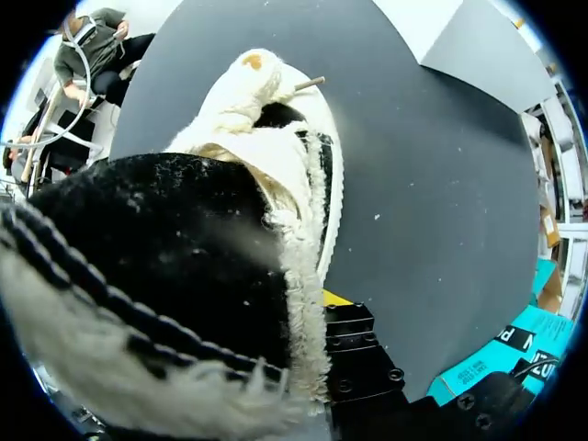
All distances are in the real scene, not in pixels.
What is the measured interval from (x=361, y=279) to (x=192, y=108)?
0.678 ft

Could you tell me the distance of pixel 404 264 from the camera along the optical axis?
134mm

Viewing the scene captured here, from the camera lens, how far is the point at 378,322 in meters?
0.133

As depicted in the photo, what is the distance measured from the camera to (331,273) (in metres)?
0.135

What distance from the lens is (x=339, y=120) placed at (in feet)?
0.448

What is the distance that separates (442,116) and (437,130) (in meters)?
0.024

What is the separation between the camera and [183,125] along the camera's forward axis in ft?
0.465

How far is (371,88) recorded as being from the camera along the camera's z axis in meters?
0.136

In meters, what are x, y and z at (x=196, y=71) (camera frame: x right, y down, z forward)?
(-0.105, -0.156, 0.143)

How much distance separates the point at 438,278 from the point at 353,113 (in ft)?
0.525

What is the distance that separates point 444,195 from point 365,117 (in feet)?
0.316

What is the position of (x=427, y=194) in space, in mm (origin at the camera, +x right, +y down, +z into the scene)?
(110, -20, 134)

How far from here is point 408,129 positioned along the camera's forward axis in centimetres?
13.5

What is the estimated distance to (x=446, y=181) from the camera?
0.133 metres

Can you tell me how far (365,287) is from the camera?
0.441 feet

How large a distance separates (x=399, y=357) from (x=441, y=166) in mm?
183

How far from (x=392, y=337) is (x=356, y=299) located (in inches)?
2.30

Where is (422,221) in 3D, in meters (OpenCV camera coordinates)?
(0.103, 0.003, 0.134)
